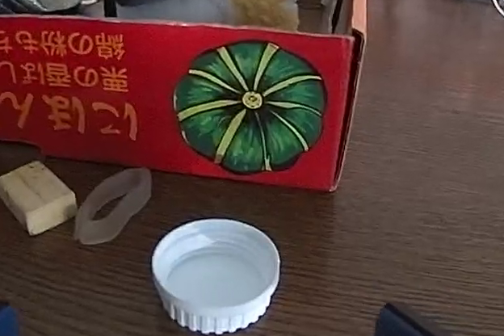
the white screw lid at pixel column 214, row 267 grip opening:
4.0 cm.
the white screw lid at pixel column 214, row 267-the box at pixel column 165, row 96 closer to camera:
The white screw lid.
